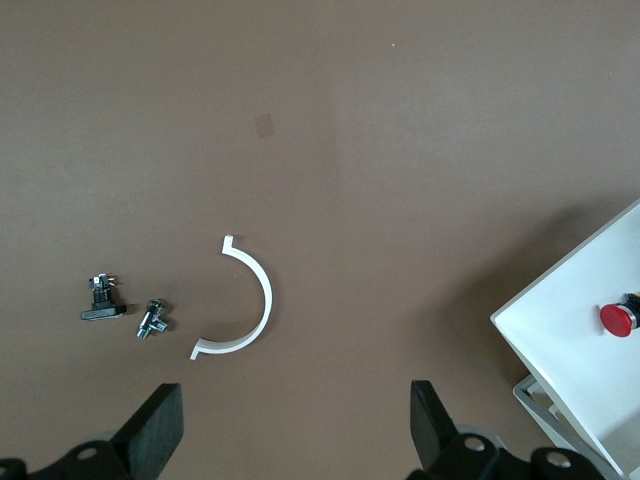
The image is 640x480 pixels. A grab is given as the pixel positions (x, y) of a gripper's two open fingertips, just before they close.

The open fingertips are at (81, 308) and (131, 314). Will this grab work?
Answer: Yes

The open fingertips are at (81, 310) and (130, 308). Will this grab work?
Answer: Yes

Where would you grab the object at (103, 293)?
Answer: [[90, 271], [122, 322]]

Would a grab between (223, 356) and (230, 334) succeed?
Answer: Yes

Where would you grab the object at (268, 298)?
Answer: [[255, 314], [275, 319]]

